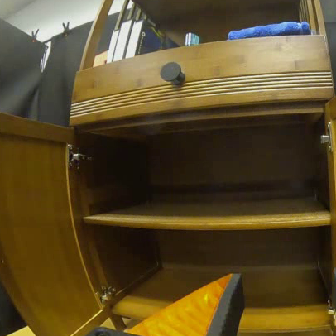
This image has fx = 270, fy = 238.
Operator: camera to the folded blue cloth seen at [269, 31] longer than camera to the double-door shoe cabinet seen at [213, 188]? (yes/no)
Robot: no
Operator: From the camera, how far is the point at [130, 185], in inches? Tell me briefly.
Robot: Maybe 33.5 inches.
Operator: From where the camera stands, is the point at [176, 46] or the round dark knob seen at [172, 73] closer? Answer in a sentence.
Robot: The round dark knob seen at [172, 73] is closest.
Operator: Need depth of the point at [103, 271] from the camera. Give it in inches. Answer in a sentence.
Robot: The point at [103, 271] sits about 26.3 inches away.
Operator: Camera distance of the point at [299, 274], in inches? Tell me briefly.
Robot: Depth: 28.5 inches.
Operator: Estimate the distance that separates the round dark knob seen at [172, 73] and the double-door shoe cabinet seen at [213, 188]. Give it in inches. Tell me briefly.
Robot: Around 20.1 inches.
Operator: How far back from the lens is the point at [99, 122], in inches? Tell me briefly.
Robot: About 22.9 inches from the camera.
